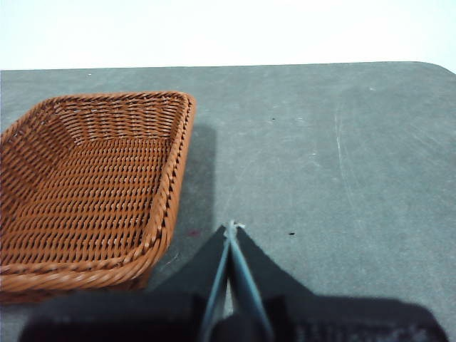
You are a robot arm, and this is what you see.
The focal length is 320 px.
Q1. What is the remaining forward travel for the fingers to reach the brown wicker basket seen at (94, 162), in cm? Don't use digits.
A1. twenty-three centimetres

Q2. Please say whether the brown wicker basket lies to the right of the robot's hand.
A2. nope

